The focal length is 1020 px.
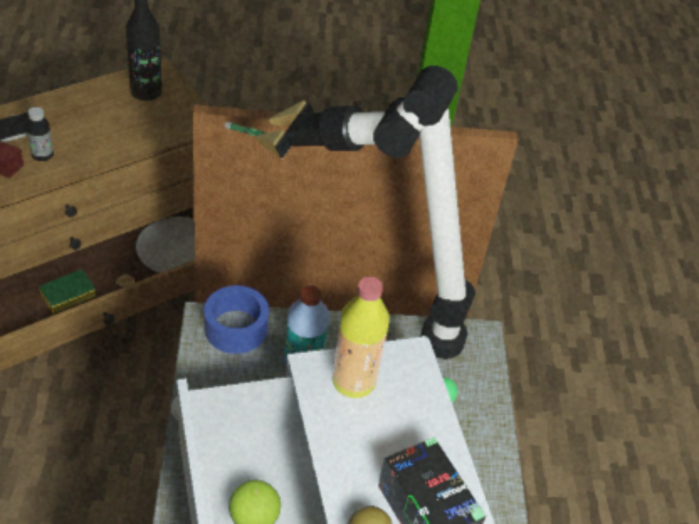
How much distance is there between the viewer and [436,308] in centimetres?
158.4

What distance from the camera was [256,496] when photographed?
1378mm

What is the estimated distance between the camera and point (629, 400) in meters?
2.670

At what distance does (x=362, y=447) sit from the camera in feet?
4.407

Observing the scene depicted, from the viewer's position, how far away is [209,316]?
1.611 metres

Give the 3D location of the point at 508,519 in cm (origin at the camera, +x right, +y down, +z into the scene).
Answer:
(23.0, 37.4, 147.3)

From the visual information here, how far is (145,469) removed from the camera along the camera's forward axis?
2.403 meters

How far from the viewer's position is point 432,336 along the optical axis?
1.644 meters

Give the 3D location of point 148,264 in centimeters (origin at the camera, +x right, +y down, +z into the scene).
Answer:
(-48.7, 0.6, 250.7)

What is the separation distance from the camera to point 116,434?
8.067 ft

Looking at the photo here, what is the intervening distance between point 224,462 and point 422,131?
55.3 cm

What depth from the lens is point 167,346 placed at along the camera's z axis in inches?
104.14

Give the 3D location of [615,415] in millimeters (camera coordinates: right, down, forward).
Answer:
(695, 402, 2633)
